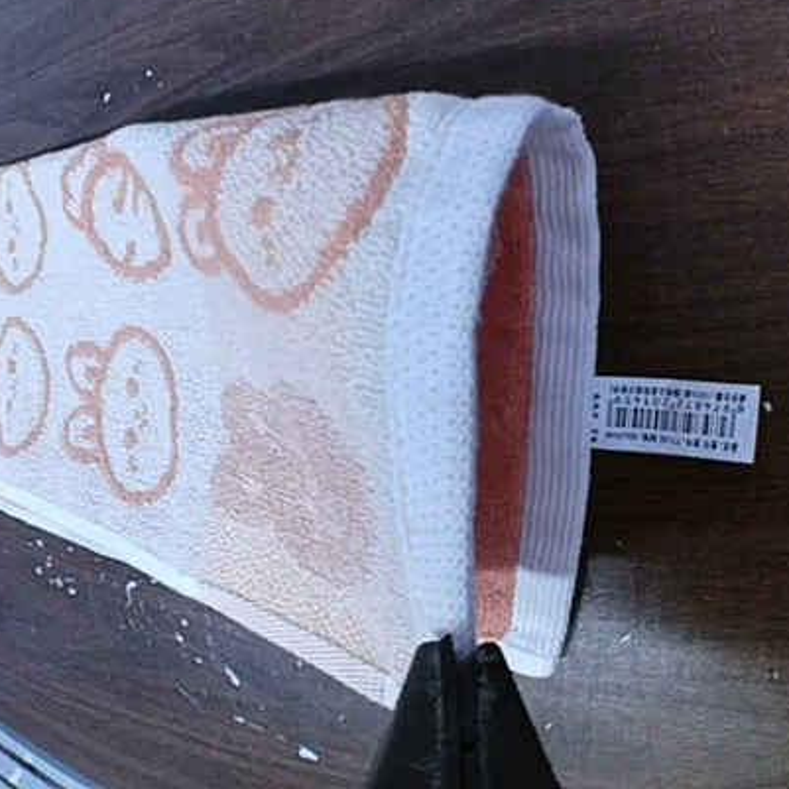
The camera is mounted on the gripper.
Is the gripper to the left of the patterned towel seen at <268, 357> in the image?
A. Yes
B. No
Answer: B
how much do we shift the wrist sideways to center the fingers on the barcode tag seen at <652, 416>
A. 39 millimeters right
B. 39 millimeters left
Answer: A
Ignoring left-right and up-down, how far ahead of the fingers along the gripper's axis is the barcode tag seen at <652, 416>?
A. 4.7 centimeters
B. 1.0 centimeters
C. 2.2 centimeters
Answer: A
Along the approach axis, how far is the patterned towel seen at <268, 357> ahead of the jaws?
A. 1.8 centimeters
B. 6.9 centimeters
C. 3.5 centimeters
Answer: B
